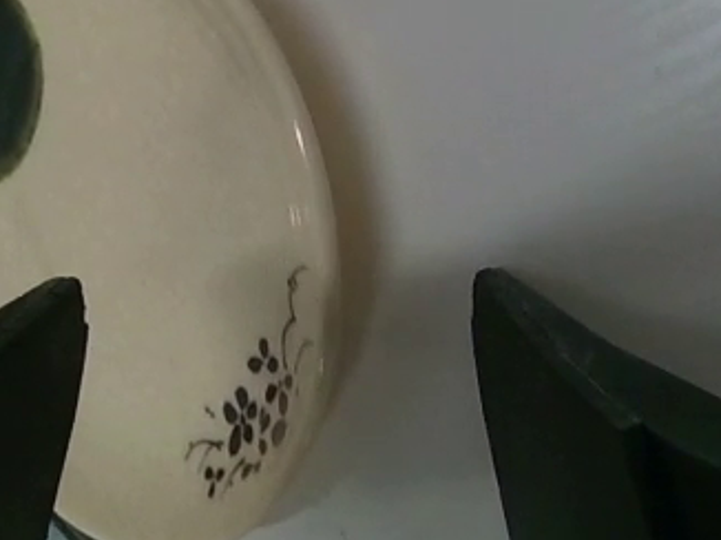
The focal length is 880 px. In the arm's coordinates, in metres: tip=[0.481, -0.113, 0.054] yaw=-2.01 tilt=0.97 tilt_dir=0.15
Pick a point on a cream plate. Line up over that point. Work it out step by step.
Cream plate: pixel (164, 184)
Going straight down, the gripper lands at: (373, 263)
Offset right in the image: about -0.059 m
Offset up in the image: about 0.012 m
Image right, in the arm's axes = (cos(yaw), sin(yaw)) = (cos(-2.01), sin(-2.01)) = (-0.425, -0.905)
Image up, in the arm's axes = (-sin(yaw), cos(yaw)) = (0.905, -0.425)
Move = offset right * image right + offset up * image up = -0.059 * (-0.425, -0.905) + 0.012 * (0.905, -0.425) = (0.036, 0.048) m
Goal = tip + move = (0.481, -0.113) + (0.036, 0.048) = (0.517, -0.065) m
Distance to move = sqrt(0.036^2 + 0.048^2) = 0.060 m
Lined up before the move (within 0.02 m)? 0.060 >= 0.02, so no
